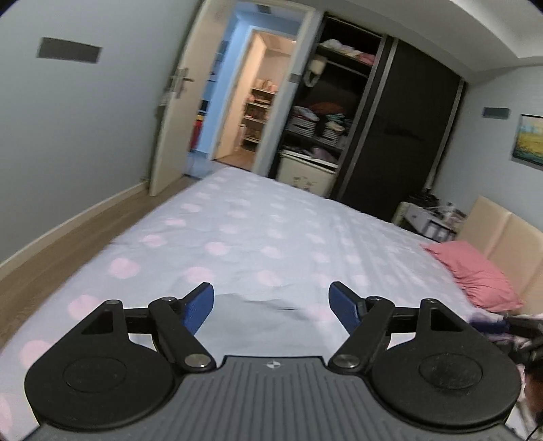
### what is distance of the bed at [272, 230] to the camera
3 feet.

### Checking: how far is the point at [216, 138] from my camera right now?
11 feet.

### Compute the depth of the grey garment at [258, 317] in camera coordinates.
2 feet.

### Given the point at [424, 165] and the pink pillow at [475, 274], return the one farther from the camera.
The point at [424, 165].

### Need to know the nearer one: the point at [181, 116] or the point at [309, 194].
The point at [309, 194].

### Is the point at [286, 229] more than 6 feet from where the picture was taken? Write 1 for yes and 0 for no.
0

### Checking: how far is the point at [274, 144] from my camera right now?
8 feet.

